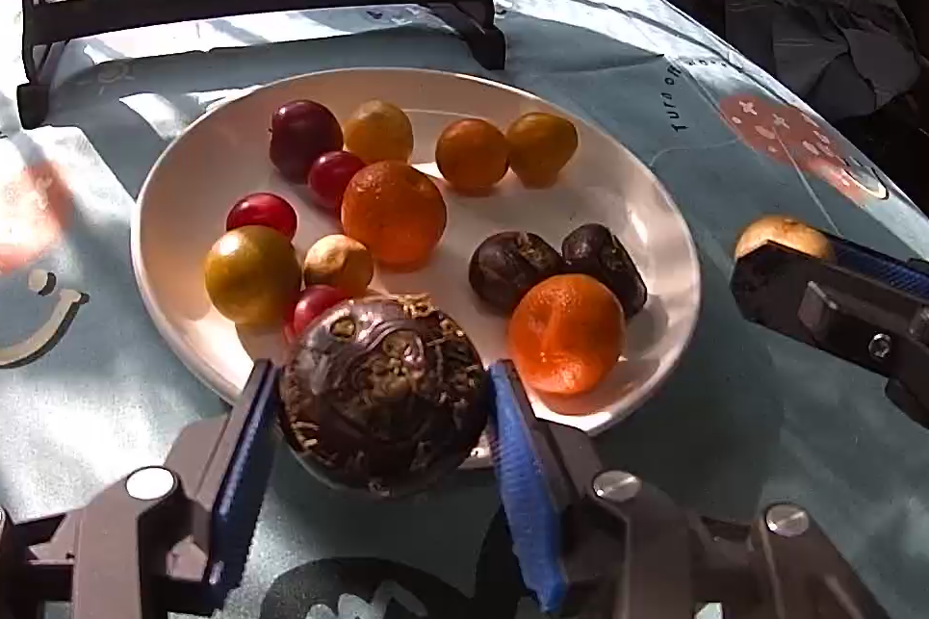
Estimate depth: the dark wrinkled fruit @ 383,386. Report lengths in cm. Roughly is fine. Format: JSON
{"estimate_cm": 10}
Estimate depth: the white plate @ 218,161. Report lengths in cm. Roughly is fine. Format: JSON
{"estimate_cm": 29}
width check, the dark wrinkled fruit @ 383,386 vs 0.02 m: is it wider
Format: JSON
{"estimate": true}
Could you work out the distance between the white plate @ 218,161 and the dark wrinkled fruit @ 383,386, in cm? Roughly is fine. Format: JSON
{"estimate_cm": 21}
